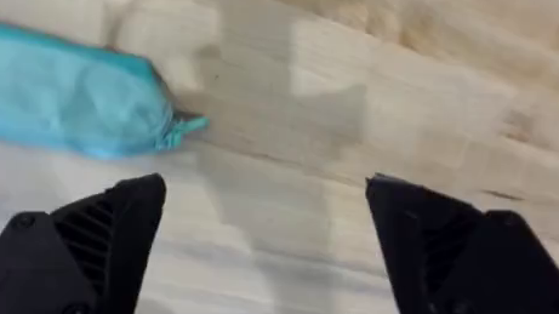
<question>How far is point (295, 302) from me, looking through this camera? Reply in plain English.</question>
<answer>Roughly 46.3 centimeters.</answer>
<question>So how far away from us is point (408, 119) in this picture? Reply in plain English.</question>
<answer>It's about 42.5 centimeters away.</answer>
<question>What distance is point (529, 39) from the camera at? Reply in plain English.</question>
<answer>Close to 42.5 centimeters.</answer>
